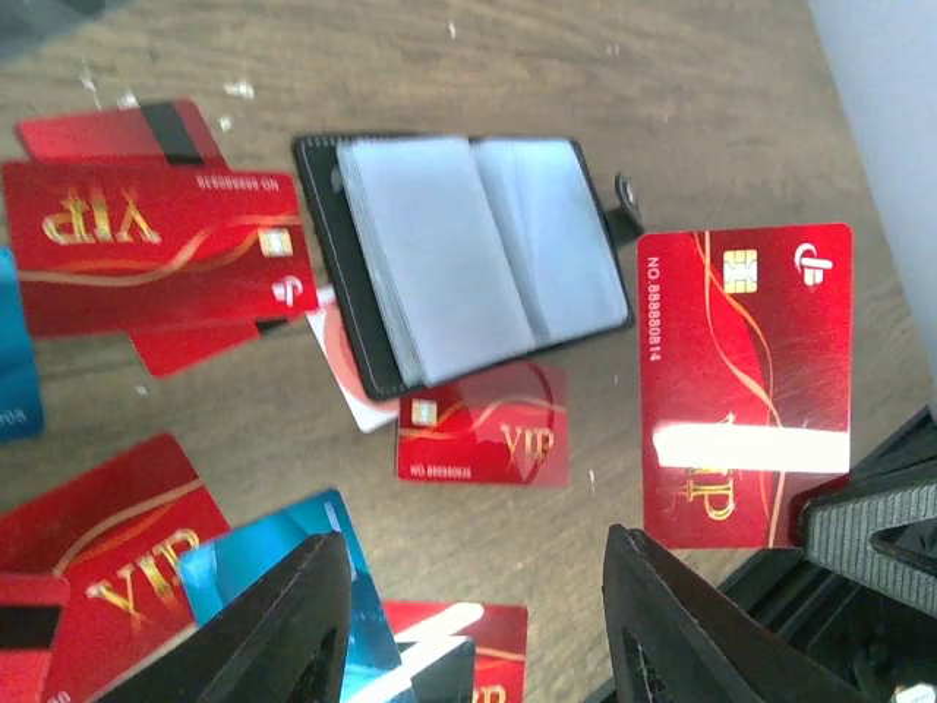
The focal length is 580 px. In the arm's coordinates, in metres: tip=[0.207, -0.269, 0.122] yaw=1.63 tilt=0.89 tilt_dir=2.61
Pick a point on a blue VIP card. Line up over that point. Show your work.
Blue VIP card: at (220, 570)
Where the gripper would land: (281, 542)
Gap right in the image ~ -0.017 m
Gap up in the image ~ -0.007 m
Image right, in the arm's axes = (cos(yaw), sin(yaw)) = (cos(1.63), sin(1.63)) = (-0.059, 0.998)
Image up, in the arm's axes = (-sin(yaw), cos(yaw)) = (-0.998, -0.059)
Move = gap right * image right + gap up * image up = -0.017 * (-0.059, 0.998) + (-0.007) * (-0.998, -0.059) = (0.008, -0.017) m
New position = tip + move = (0.207, -0.269) + (0.008, -0.017) = (0.215, -0.286) m
Length of the move = sqrt(0.008**2 + (-0.017)**2) = 0.019 m
Lined up before moving (within 0.02 m)? 0.019 < 0.02, so yes
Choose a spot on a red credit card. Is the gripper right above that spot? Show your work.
Red credit card: at (128, 248)
Where the gripper would land: (281, 542)
Gap right in the image ~ -0.055 m
Gap up in the image ~ 0.088 m
Image right, in the arm's axes = (cos(yaw), sin(yaw)) = (cos(1.63), sin(1.63)) = (-0.059, 0.998)
Image up, in the arm's axes = (-sin(yaw), cos(yaw)) = (-0.998, -0.059)
Move = gap right * image right + gap up * image up = -0.055 * (-0.059, 0.998) + 0.088 * (-0.998, -0.059) = (-0.085, -0.060) m
New position = tip + move = (0.207, -0.269) + (-0.085, -0.060) = (0.122, -0.329) m
Length of the move = sqrt((-0.085)**2 + (-0.060)**2) = 0.104 m
Lined up (within 0.02 m)? 0.104 >= 0.02, so no
